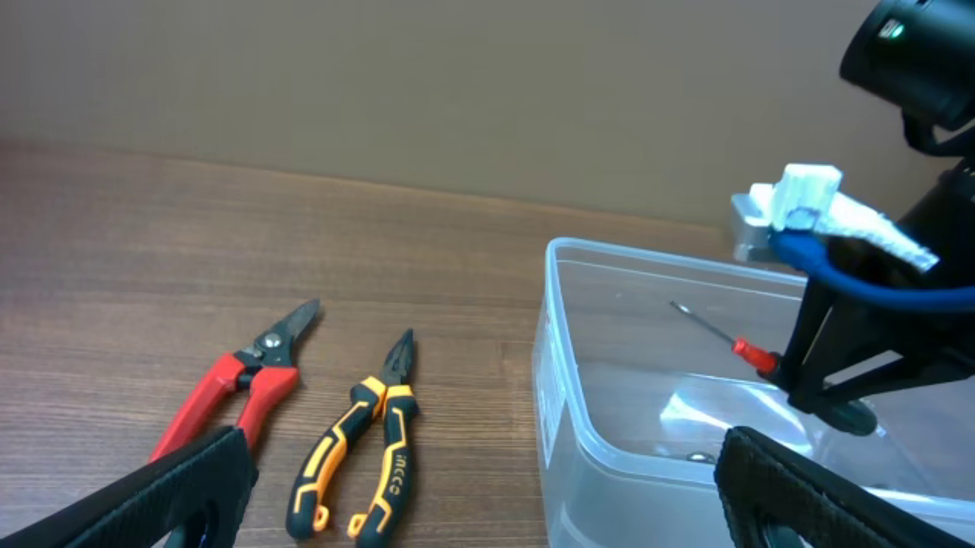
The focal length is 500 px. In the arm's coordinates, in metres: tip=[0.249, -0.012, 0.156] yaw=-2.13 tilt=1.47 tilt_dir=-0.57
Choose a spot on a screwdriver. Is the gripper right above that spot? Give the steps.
Screwdriver: pixel (764, 360)
Where the gripper would land: below the picture
Gap right in the picture ≈ 0.163 m
Gap up in the picture ≈ 0.137 m
Picture right, in the arm's axes = (cos(yaw), sin(yaw)) = (cos(-2.13), sin(-2.13)) = (-0.531, -0.848)
Picture up, in the arm's axes = (-sin(yaw), cos(yaw)) = (0.848, -0.531)
Move = gap right · picture right + gap up · picture up = 0.163 · (-0.531, -0.848) + 0.137 · (0.848, -0.531) = (0.030, -0.211) m
Goal = tip + move = (0.249, -0.012) + (0.030, -0.211) = (0.279, -0.223) m
Length of the move = √(0.030² + (-0.211)²) = 0.213 m
Lined up (within 0.02 m)? 0.213 ≥ 0.02, so no
